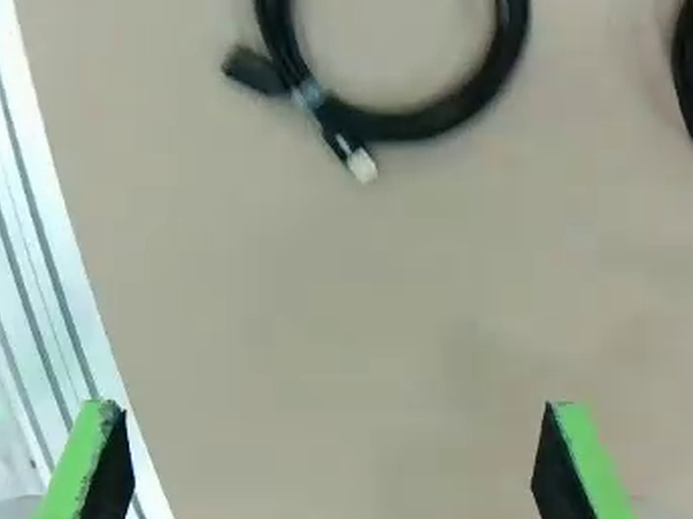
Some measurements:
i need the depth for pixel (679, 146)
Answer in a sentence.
The scene depth at pixel (679, 146) is 0.397 m.
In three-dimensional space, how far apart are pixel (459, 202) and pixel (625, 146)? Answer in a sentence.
The distance from pixel (459, 202) to pixel (625, 146) is 0.104 m.
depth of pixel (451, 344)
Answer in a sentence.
Relative to the camera, pixel (451, 344) sits at a depth of 0.406 m.
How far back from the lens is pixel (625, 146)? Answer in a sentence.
From the viewpoint of this photo, pixel (625, 146) is 0.395 m away.
